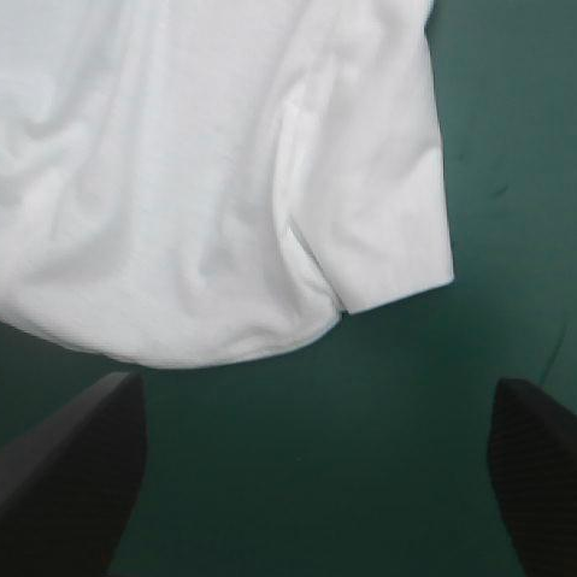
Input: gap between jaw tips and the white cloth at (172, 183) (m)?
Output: 0.184m
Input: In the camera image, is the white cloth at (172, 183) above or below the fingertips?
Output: above
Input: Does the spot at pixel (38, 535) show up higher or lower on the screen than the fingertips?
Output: lower
